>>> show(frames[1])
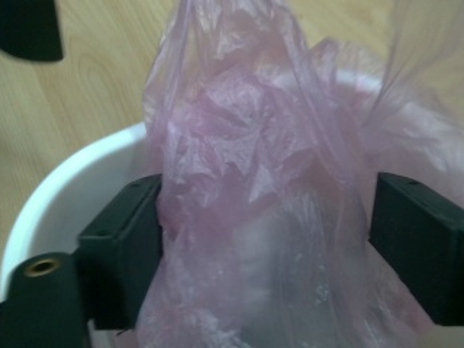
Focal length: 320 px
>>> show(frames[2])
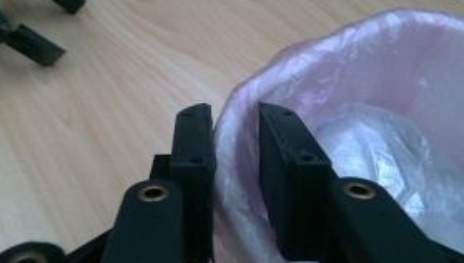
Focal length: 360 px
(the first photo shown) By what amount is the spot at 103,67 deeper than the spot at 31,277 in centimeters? 24.2 cm.
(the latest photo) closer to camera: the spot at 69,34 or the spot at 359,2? The closer one is the spot at 69,34.
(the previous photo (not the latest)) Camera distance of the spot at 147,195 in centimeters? Depth: 8.7 cm.
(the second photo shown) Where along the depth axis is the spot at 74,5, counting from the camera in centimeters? The camera is 32.1 cm from the spot at 74,5.
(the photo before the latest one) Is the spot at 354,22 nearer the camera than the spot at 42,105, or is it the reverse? The spot at 42,105 sits closer.
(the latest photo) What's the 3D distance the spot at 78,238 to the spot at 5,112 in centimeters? Around 11.8 cm, point to point.
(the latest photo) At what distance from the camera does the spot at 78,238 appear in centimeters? That's 22.1 cm.
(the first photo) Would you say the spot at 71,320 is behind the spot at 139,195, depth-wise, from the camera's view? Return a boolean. false
